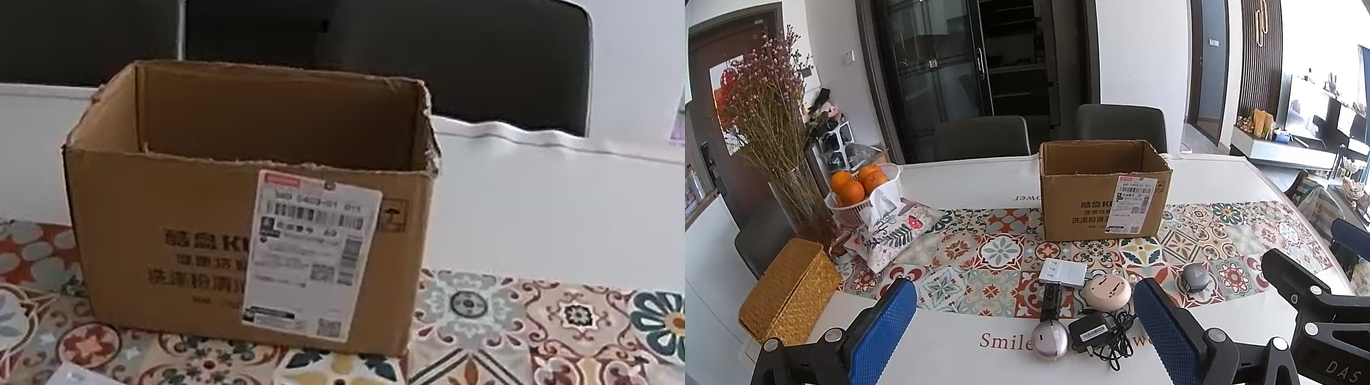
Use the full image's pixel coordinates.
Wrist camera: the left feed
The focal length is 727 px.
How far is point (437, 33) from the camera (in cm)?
98.6
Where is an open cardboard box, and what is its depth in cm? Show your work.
Location: (259, 205)
Edge pixels: (67, 184), (428, 220)
Size in the image = √((428 − 67)² + (220 − 184)²) = 363 px
Actual size ≈ 23.4 cm
Depth = focal length × actual size / size in the image = 727 × 23.4 / 363 = 46.9 cm
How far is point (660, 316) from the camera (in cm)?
56.8
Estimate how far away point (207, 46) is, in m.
3.023
